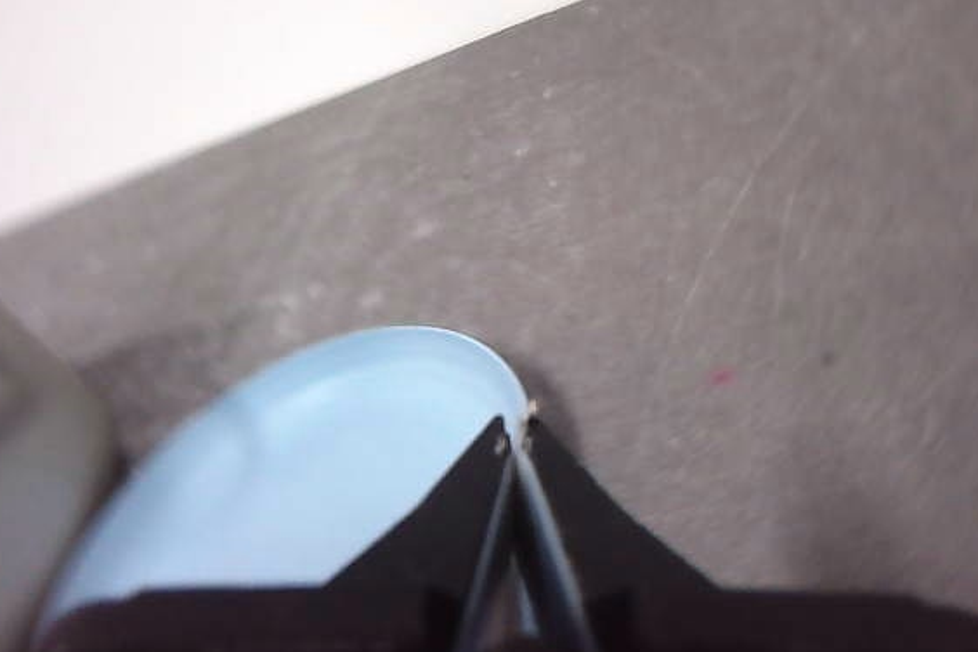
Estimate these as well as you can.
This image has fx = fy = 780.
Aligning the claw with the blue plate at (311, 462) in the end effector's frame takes 8.8 cm to the left and 12.3 cm down.
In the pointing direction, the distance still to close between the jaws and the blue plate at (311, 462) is 17.6 cm.
